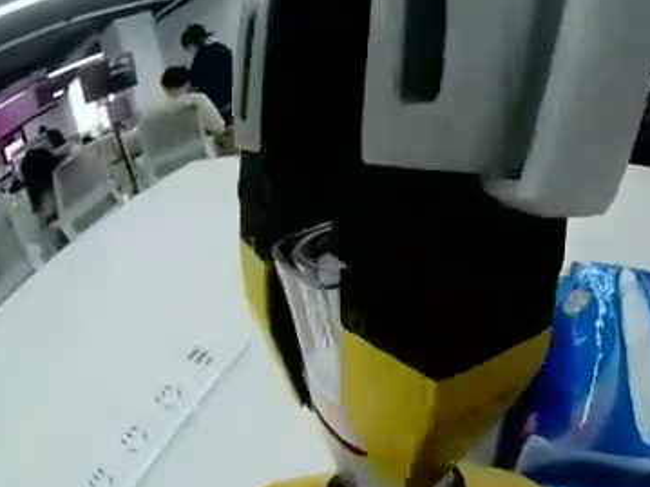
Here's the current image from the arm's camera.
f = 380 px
Q: For this image, determine the depth of the point at (x=133, y=171). No need to be exact. Say it as you would aloud.
A: two hundred ninety-one centimetres
Q: whether the point at (x=435, y=422) is farther from the viewer than the point at (x=247, y=196)
Write 1 for yes and 0 for no.
A: 0
Q: Give the 3D distance separating the point at (x=247, y=196) and the point at (x=133, y=171). No need to be exact. Say it as you would aloud.
A: three hundred twenty-nine centimetres
